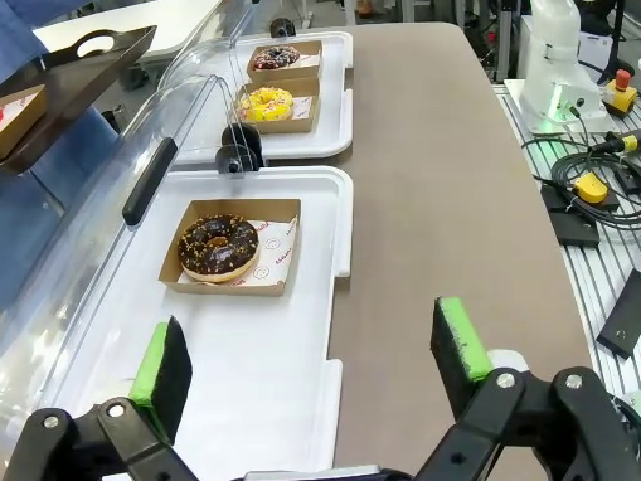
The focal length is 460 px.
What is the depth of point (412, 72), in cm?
82.0
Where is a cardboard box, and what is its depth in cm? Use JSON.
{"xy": [272, 210], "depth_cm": 55.3}
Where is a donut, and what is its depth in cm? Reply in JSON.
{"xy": [219, 248], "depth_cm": 50.7}
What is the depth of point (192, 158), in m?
0.671
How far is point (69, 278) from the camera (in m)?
0.323
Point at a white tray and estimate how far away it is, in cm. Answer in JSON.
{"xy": [261, 412], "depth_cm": 37.3}
